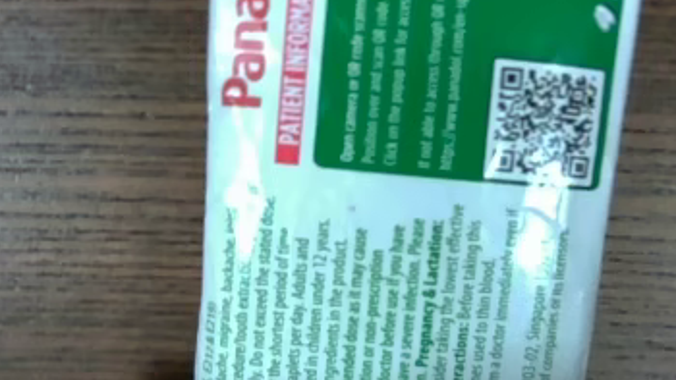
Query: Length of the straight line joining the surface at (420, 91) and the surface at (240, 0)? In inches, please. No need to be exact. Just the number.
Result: 1
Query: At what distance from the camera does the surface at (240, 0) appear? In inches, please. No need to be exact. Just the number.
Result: 3
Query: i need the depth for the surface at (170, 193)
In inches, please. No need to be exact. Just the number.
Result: 4
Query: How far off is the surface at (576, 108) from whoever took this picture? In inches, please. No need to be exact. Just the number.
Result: 3
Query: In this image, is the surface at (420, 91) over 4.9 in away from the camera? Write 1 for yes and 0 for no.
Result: 0
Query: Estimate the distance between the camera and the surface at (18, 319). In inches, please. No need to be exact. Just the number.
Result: 4
